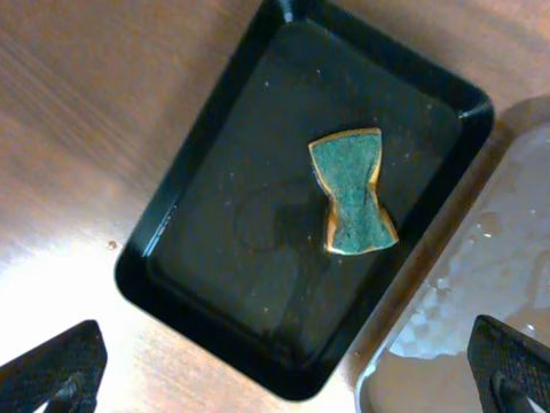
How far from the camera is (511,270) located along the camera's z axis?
29.4cm

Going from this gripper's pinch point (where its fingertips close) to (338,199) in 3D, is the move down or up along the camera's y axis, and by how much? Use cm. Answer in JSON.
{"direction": "up", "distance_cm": 4.0}

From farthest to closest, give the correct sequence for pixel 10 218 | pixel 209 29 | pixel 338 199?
pixel 10 218, pixel 209 29, pixel 338 199

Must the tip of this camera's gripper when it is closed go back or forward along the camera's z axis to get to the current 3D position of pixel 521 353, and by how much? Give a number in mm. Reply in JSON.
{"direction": "back", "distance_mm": 22}

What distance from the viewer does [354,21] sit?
0.27m

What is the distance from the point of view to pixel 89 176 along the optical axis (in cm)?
33.9

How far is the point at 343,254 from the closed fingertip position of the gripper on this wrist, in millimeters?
224

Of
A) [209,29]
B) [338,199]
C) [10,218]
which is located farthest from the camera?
[10,218]

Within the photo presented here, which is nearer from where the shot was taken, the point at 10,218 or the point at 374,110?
the point at 374,110

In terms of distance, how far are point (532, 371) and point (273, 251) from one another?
255mm

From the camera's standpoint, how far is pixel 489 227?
11.61 inches

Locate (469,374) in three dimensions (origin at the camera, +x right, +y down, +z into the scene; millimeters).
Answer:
(164, 142, 304)

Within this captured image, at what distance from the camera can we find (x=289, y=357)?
0.32 meters

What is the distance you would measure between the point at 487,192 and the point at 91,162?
34.1cm

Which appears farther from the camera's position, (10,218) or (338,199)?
(10,218)

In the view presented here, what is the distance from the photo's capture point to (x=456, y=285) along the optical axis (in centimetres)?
30.1

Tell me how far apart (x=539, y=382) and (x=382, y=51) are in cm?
26.4

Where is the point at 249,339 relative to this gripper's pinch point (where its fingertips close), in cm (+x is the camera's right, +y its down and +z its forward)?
(-2.5, 8.2, 23.2)

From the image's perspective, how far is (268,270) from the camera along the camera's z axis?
32.2cm

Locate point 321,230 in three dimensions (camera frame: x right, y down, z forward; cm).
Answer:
(3.9, 2.0, 31.3)

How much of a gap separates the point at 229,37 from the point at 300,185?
0.455ft

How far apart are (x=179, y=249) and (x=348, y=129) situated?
0.18m

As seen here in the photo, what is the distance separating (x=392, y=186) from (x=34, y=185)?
0.32 metres

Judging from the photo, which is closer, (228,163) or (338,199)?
(338,199)

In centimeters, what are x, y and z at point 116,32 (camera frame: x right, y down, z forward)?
(-13.8, -15.2, 32.9)

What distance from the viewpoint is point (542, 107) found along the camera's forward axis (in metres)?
0.28

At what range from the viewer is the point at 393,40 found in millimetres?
261
